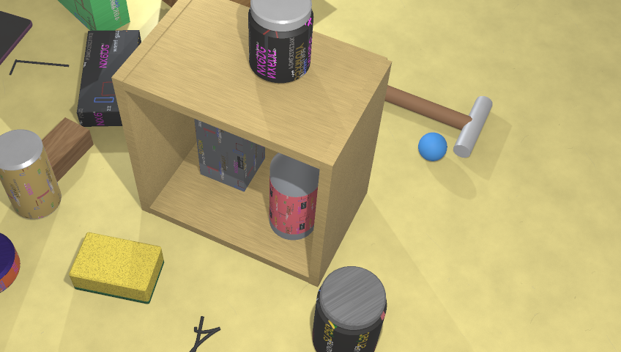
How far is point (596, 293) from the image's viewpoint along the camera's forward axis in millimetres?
1043

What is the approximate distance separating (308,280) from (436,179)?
25.8cm

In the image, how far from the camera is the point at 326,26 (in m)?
1.319

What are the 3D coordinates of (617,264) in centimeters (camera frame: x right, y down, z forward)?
(42.5, 12.2, 107.1)

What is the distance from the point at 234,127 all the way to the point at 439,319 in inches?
15.21

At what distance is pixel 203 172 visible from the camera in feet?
3.610

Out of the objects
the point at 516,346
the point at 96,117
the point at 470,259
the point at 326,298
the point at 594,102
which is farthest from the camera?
the point at 594,102

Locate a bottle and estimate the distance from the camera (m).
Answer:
(292, 197), 0.969 m

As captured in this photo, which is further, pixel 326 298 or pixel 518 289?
pixel 518 289

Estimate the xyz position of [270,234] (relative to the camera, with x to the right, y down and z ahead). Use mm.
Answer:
(-54, 79, 1056)

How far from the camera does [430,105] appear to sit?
1.192 metres

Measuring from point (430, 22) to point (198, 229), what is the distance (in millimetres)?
569

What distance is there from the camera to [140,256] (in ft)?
3.270

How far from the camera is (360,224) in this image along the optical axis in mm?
1088

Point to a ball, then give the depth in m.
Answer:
(432, 147), 1.129 m

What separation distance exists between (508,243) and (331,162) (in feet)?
1.268

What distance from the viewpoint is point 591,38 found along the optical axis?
1335 mm

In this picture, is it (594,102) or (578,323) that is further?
(594,102)

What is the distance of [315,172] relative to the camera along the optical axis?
96.0 cm
